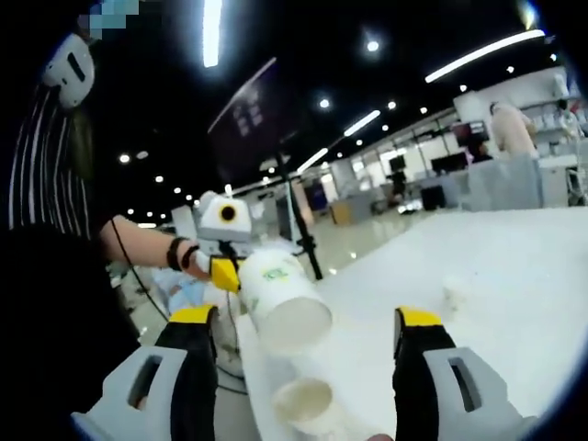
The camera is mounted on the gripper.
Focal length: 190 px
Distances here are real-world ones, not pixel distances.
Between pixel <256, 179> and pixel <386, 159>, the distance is 380.7 centimetres.
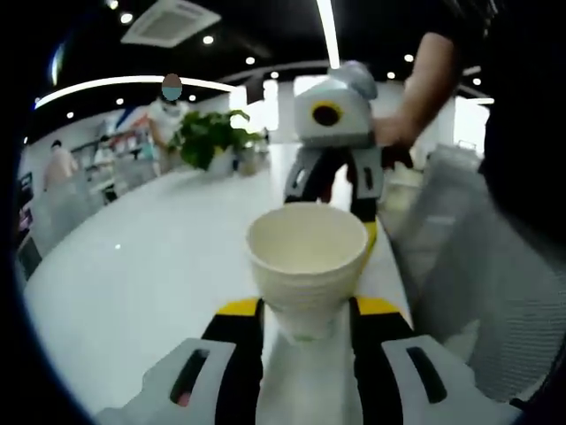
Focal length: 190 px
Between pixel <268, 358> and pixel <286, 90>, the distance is 537.6 centimetres.
